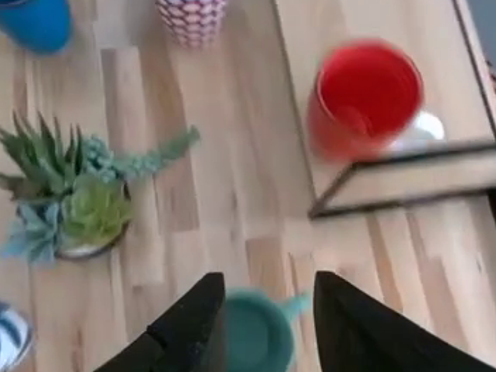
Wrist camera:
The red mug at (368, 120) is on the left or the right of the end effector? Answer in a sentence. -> To line up with the red mug at (368, 120), the gripper must shift right.
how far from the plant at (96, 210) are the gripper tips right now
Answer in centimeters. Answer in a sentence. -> The gap from the gripper tips to the plant at (96, 210) is around 32.9 cm.
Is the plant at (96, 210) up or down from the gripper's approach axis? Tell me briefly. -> Shift down.
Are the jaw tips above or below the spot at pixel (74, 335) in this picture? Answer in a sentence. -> The jaw tips appear above the spot at pixel (74, 335) in the picture.
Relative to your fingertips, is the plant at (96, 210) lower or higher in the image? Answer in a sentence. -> The plant at (96, 210) is higher in the image.
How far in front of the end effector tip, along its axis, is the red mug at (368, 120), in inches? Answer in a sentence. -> Along the tool axis, the red mug at (368, 120) sits beyond the tool tip by 13.3 in.
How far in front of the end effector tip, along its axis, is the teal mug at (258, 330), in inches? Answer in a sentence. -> The forward distance from the fingertips along the tool axis to the teal mug at (258, 330) is 11.3 in.
